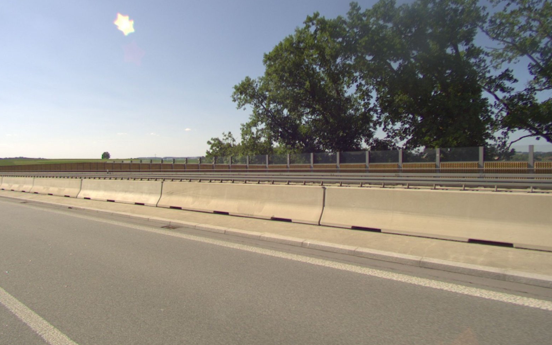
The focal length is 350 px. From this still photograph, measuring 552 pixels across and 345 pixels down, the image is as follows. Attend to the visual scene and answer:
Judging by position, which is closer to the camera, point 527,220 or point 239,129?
point 527,220

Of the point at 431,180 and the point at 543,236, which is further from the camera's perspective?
the point at 431,180

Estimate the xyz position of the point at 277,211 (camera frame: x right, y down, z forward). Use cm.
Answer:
(1, 90, 836)

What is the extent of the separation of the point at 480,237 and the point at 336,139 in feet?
80.4

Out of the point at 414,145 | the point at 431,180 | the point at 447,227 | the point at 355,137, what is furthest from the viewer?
the point at 355,137

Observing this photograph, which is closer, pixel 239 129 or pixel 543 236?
pixel 543 236

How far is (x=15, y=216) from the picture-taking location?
11.0 m

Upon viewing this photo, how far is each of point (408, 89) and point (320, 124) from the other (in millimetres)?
7558

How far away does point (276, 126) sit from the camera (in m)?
31.6

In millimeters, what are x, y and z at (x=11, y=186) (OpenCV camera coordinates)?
(-16355, 863, 20602)

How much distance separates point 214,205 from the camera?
380 inches

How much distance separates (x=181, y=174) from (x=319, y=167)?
15.2 metres

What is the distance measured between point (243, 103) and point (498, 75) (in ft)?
70.5

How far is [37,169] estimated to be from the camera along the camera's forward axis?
186 feet

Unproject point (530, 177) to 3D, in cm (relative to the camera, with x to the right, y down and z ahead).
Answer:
(1139, 21, 1691)

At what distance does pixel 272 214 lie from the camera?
8430mm

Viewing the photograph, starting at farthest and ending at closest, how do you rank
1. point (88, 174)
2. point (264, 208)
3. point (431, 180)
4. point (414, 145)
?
point (88, 174) → point (414, 145) → point (431, 180) → point (264, 208)

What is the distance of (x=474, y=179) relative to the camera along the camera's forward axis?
17.9 m

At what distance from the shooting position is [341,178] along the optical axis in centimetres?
2210

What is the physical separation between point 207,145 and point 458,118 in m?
33.4

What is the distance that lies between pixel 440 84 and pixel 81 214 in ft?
84.7

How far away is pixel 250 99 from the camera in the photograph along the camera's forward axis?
1272 inches

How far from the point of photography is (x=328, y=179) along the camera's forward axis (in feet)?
74.1
